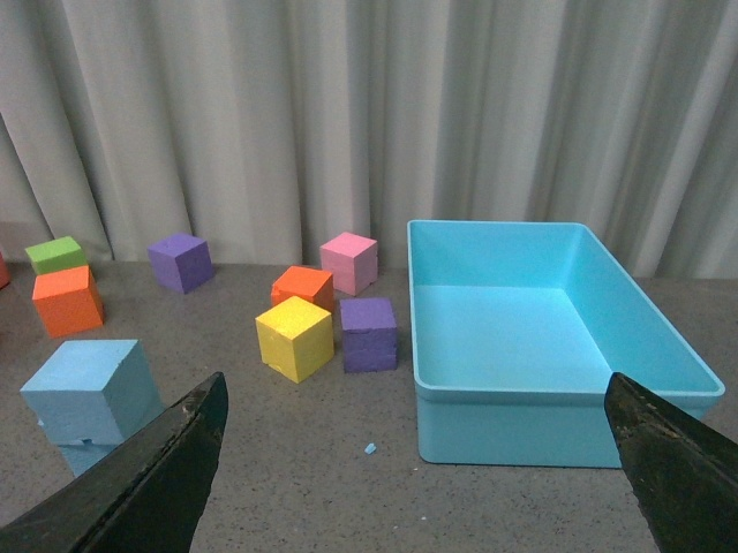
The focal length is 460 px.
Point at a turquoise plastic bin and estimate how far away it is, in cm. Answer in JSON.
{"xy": [526, 311], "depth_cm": 60.9}
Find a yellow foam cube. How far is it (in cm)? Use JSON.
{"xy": [295, 328], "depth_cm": 47.6}
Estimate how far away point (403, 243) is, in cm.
75.0
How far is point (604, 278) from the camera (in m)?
0.540
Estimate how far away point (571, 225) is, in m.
0.617
